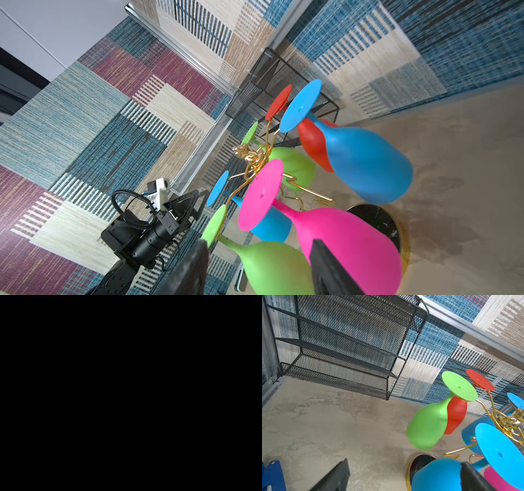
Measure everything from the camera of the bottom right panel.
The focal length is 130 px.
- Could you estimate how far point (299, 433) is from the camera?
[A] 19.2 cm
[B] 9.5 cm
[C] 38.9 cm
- C
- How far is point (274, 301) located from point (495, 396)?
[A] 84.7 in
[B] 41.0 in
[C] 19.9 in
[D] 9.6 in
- B
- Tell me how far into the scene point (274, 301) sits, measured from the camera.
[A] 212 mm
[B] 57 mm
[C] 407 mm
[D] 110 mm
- C
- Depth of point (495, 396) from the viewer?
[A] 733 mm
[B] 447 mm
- A
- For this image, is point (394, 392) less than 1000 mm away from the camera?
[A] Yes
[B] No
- A
